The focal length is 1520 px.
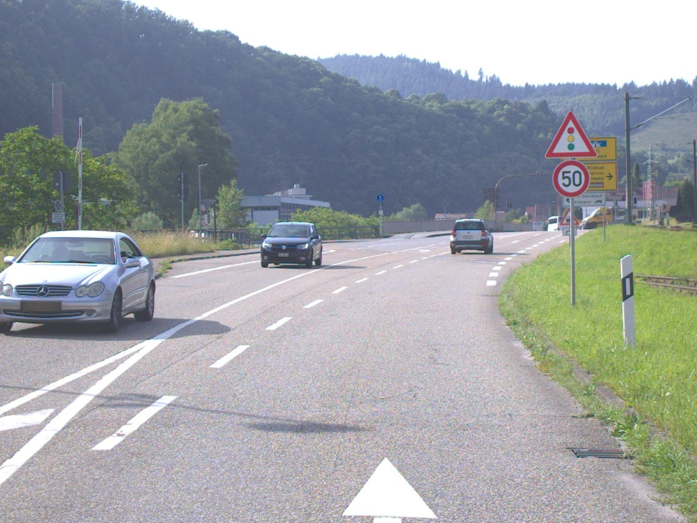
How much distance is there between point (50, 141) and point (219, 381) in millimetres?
66666

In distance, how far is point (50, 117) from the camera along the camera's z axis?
261 feet

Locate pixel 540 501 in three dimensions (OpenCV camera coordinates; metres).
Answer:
(1.03, 1.28, 8.17)

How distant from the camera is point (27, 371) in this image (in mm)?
14260

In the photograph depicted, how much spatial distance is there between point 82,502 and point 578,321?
1258 cm

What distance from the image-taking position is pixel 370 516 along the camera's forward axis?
7566mm

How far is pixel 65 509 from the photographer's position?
7689 mm

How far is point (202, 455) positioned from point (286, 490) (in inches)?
54.8

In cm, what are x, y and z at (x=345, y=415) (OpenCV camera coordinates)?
(-2, 115, 1140)

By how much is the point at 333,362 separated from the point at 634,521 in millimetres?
8174

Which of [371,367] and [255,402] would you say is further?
[371,367]

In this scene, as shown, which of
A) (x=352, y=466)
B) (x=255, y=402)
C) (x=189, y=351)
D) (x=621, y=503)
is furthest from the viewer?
(x=189, y=351)

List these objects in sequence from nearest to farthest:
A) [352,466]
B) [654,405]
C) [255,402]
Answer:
[352,466] < [654,405] < [255,402]

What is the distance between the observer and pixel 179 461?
30.5 feet

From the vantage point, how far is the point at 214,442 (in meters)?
10.1

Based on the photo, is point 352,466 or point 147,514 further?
point 352,466

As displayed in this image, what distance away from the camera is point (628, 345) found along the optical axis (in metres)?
15.1

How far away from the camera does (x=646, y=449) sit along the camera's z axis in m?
9.99

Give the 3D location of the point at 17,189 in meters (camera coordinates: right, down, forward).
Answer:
(-16.57, -3.59, 76.05)

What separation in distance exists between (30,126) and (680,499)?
7158 cm

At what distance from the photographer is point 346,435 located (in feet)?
34.0

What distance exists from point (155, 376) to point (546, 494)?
6189mm

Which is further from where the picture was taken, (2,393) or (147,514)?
(2,393)
